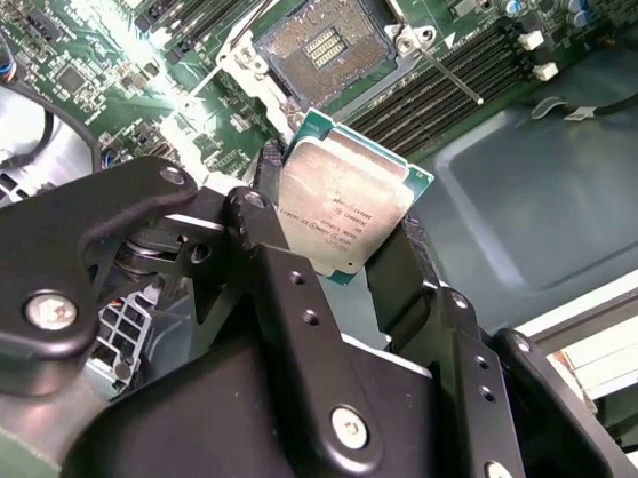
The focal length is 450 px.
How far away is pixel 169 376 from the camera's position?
0.217 ft

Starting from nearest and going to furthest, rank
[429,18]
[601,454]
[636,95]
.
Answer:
[601,454]
[636,95]
[429,18]

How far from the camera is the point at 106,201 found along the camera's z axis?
86 mm

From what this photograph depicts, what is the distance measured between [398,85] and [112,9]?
0.513ft

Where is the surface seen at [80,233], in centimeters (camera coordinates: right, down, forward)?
(-4.1, -0.1, 7.5)

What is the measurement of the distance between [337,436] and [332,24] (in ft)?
0.719

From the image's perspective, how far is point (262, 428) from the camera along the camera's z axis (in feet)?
0.212

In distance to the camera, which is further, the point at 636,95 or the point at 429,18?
the point at 429,18

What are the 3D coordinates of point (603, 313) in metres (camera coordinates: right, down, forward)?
(0.095, 0.025, 0.153)

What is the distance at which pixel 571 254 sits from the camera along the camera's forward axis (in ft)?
0.589

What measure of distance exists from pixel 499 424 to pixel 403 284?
59 mm

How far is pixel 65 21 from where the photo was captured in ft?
0.739

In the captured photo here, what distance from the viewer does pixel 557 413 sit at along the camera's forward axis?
0.321 ft

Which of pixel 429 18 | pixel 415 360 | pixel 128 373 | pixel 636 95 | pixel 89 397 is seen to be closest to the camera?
pixel 89 397

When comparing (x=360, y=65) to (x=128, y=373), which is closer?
(x=360, y=65)

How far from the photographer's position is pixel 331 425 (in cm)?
6.2

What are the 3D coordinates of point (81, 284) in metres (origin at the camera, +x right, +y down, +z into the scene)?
(-0.036, 0.007, 0.067)

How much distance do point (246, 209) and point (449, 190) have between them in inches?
6.72

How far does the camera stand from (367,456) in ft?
0.200

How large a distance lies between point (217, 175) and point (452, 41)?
17.6 cm

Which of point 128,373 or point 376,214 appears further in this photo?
point 128,373

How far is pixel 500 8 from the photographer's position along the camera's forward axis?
0.768ft

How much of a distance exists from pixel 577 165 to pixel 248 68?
0.556 feet
